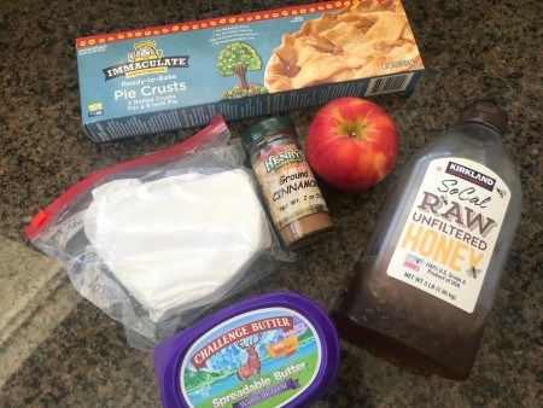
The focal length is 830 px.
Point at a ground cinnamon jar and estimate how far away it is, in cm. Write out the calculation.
Location: (287, 182)
Edge pixels: (263, 121), (310, 244)
Size in pixels = sqrt((310 - 263)**2 + (244 - 121)**2) = 132 px
Physical size ~ 10.5 cm
Distance from the camera = focal length * physical size / size in pixels = 830 * 10.5 / 132 = 66.0 cm
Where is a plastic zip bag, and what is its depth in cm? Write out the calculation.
Location: (163, 235)
Edge pixels: (62, 264), (260, 204)
Size in pixels = sqrt((260 - 62)**2 + (264 - 204)**2) = 207 px
Physical size ~ 16.6 cm
Distance from the camera = focal length * physical size / size in pixels = 830 * 16.6 / 207 = 66.6 cm
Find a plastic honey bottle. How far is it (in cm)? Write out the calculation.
Location: (439, 249)
Edge pixels: (398, 357), (490, 106)
Size in pixels = sqrt((490 - 398)**2 + (357 - 106)**2) = 267 px
Physical size ~ 20.2 cm
Distance from the camera = focal length * physical size / size in pixels = 830 * 20.2 / 267 = 62.8 cm
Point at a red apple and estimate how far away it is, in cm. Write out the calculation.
Location: (351, 144)
Edge pixels: (320, 110), (383, 178)
Size in pixels = sqrt((383 - 320)**2 + (178 - 110)**2) = 93 px
Physical size ~ 7.3 cm
Distance from the camera = focal length * physical size / size in pixels = 830 * 7.3 / 93 = 65.2 cm
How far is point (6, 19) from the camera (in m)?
0.75
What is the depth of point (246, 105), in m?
0.70
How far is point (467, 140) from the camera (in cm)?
66.0
